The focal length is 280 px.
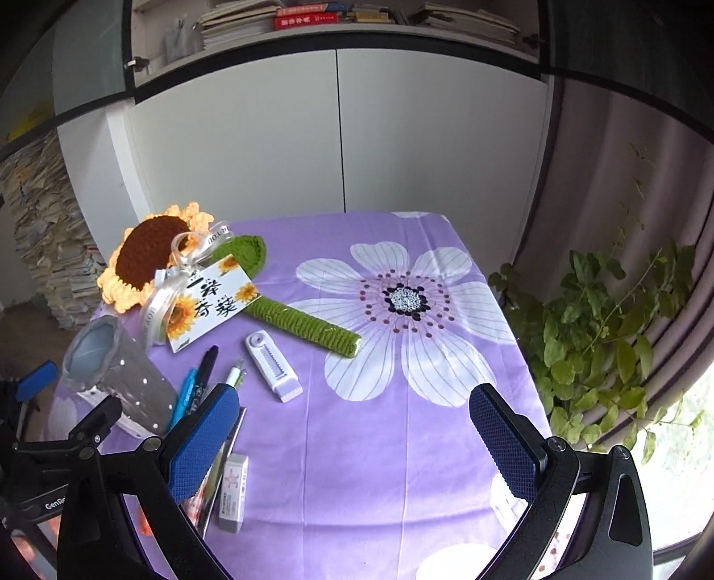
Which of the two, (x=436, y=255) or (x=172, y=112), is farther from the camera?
(x=172, y=112)

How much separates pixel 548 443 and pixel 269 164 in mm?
653

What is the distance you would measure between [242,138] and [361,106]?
0.875 feet

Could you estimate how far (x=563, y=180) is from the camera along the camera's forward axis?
52.4 cm

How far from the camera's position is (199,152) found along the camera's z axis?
1.619 ft

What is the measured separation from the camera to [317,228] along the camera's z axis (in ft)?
1.33

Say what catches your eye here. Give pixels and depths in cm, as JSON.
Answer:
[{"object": "white oblong correction-tape dispenser", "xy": [273, 367], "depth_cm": 22.3}, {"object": "pale green-tipped pen", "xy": [235, 376], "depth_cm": 21.2}, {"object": "paper sleeve", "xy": [234, 493], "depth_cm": 14.8}, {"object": "black pen", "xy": [206, 363], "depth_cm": 23.2}, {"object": "purple floral tablecloth", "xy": [401, 469], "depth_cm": 17.2}]

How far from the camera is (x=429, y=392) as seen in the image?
21.6 centimetres

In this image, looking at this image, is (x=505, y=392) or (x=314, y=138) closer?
(x=505, y=392)

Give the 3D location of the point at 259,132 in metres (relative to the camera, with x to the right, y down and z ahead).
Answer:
(-0.208, -0.374, 0.487)

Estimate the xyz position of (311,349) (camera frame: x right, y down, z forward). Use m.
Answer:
(-0.041, 0.041, 0.251)

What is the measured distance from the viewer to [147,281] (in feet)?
0.92

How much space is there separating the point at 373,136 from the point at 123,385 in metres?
0.60

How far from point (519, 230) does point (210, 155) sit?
2.831 feet

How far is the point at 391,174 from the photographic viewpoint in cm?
58.3

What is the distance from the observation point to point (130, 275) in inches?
10.65

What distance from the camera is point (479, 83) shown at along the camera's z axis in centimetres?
41.2

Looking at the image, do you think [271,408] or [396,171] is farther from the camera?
[396,171]
